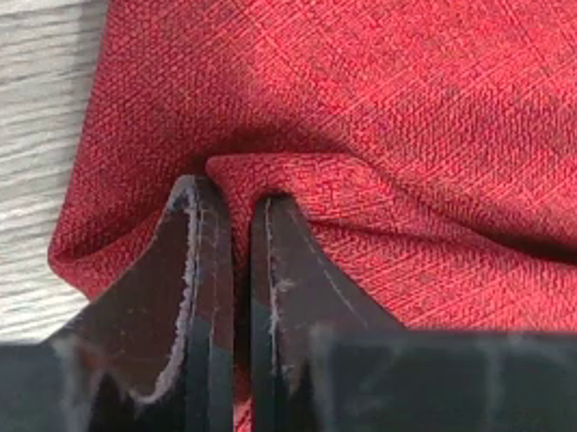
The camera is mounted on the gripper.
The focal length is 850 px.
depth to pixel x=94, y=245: 15 centimeters
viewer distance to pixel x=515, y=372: 4 centimeters
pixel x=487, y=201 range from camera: 17 centimeters
